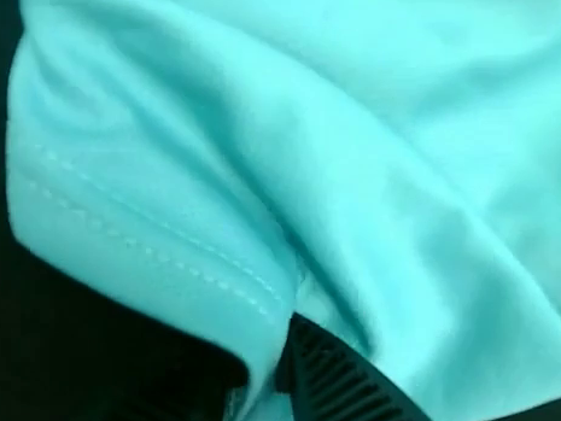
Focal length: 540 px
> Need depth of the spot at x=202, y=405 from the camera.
96 millimeters
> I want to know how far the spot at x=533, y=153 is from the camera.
115 millimeters
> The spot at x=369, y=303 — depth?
124 millimeters
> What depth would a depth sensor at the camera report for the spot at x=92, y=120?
115 millimeters
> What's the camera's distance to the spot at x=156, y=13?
105 millimeters
